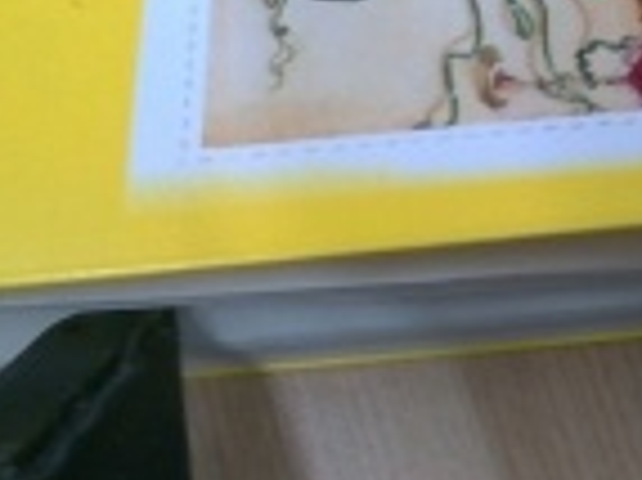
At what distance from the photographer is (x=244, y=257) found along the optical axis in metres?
0.085

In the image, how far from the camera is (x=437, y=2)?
105mm

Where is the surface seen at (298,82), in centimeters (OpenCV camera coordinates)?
(-0.2, -1.6, 10.2)

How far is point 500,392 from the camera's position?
0.103 meters

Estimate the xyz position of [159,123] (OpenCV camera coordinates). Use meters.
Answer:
(-0.014, -0.010, 0.088)

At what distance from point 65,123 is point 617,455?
0.063 metres

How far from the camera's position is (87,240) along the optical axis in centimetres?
8.3

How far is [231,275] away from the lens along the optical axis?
83 mm

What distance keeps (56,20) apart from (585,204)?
5.2 cm

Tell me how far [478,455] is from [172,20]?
5.3 cm

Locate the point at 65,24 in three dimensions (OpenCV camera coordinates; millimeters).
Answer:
(-23, -20, 95)

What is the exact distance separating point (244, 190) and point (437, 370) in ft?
0.099

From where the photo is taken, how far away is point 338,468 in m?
0.103

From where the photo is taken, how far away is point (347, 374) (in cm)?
10.6

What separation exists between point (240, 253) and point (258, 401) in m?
0.027

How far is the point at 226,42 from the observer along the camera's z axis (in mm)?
97

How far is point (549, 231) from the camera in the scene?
0.089 m
